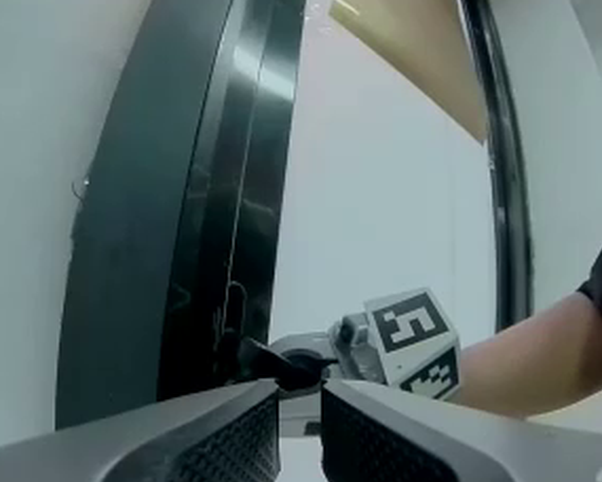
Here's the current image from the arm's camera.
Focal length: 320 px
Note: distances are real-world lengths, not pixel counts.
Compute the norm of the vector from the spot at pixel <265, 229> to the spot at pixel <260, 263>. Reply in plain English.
Straight-line distance, the spot at pixel <265, 229> to the spot at pixel <260, 263>: 3.4 cm.
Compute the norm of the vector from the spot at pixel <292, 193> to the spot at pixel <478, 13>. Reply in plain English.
Straight-line distance, the spot at pixel <292, 193> to the spot at pixel <478, 13>: 135.7 cm.
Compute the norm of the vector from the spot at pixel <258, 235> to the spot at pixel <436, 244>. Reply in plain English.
Straight-line distance, the spot at pixel <258, 235> to the spot at pixel <436, 244>: 45.5 cm.
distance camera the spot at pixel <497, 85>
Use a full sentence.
The spot at pixel <497, 85> sits 99.4 cm from the camera.
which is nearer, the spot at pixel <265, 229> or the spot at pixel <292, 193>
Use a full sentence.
Of the spot at pixel <265, 229> and the spot at pixel <292, 193>, the shallower in depth is the spot at pixel <265, 229>.
